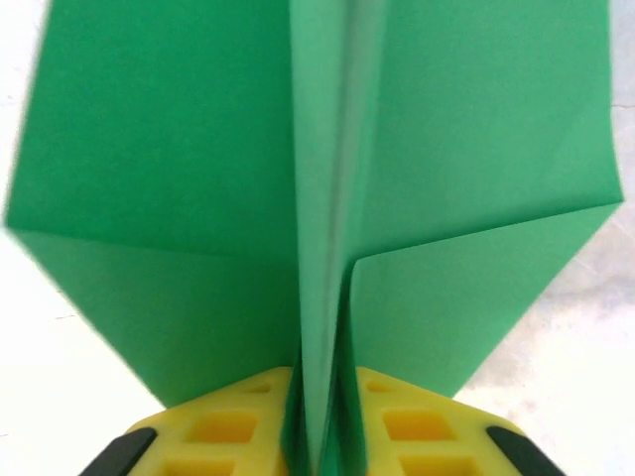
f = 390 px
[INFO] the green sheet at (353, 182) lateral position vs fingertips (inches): right by 0.3
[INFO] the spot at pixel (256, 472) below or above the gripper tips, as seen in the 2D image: below
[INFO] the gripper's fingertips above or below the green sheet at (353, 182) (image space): below
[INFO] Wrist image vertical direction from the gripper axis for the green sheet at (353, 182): up
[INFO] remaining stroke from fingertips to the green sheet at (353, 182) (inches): 0.5
